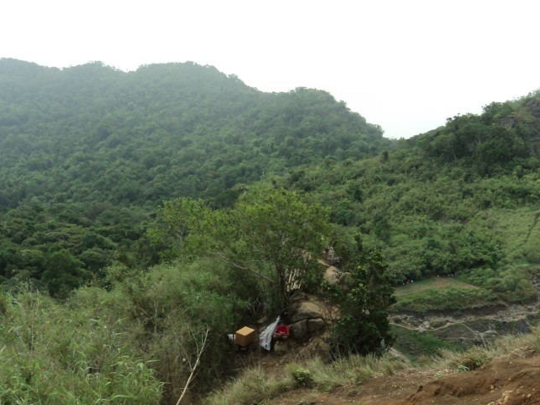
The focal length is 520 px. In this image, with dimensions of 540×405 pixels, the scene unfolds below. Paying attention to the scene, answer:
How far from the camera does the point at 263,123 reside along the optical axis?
7390 cm

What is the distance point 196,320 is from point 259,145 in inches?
2096

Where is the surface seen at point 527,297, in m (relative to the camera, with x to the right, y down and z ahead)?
(10.78, 3.96, 21.31)

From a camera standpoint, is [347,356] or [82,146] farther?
[82,146]

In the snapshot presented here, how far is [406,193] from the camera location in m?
32.3

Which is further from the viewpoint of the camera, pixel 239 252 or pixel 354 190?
pixel 354 190

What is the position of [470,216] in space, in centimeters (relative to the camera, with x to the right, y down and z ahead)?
(1124, 82, 2889)

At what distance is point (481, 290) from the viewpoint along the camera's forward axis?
21.4 meters

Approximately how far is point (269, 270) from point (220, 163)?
4484cm

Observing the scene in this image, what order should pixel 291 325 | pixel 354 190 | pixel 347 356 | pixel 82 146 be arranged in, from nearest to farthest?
pixel 347 356 → pixel 291 325 → pixel 354 190 → pixel 82 146

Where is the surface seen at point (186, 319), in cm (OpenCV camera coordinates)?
(-204, 285, 1260)

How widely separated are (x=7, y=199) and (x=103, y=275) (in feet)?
89.5

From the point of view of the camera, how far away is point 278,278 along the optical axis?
49.6ft

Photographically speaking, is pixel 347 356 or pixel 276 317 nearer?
pixel 347 356

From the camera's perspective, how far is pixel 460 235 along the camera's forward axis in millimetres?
26251

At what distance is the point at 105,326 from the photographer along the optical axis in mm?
5483

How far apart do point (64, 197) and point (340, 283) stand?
43.9m

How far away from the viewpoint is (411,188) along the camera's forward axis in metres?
32.6

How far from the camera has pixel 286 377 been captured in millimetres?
9227

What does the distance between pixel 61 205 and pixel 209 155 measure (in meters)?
21.3

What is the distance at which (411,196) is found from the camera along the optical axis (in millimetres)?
31515

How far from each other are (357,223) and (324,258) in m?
12.9

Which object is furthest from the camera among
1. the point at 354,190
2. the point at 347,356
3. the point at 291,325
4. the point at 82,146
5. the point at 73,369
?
the point at 82,146
